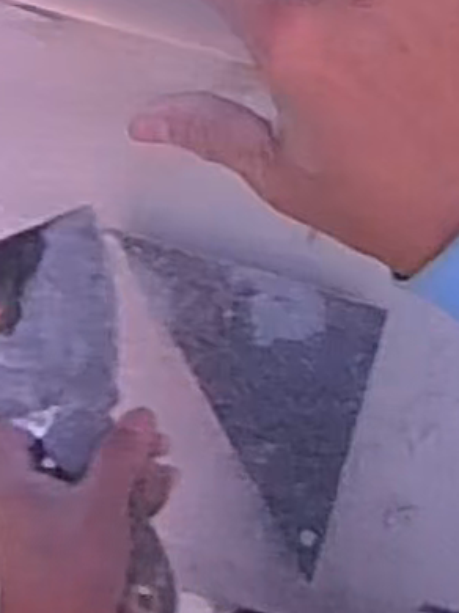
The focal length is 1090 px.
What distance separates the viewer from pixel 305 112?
0.308 metres

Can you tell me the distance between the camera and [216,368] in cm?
80.8

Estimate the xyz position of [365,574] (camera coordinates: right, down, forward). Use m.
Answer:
(0.103, 0.201, 0.818)

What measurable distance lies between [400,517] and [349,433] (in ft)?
0.256

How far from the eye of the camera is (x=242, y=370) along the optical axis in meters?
0.805

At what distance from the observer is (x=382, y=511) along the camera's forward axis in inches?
32.19

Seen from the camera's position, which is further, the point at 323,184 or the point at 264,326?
the point at 264,326

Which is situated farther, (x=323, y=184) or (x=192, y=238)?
(x=192, y=238)

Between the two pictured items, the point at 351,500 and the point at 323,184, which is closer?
the point at 323,184

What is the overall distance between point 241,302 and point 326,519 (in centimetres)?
17.5

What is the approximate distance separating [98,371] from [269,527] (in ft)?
1.110

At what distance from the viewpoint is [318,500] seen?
2.661 feet

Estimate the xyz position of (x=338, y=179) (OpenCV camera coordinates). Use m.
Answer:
(0.032, -0.037, 0.314)

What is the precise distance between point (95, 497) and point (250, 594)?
1.227 feet

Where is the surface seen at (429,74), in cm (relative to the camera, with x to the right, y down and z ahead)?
(5.7, -6.5, 30.3)

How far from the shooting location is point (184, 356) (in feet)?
2.647

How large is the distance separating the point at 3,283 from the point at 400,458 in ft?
1.324

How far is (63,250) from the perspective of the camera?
51.6 centimetres

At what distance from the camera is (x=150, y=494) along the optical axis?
543mm

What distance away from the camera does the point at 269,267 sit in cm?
79.1
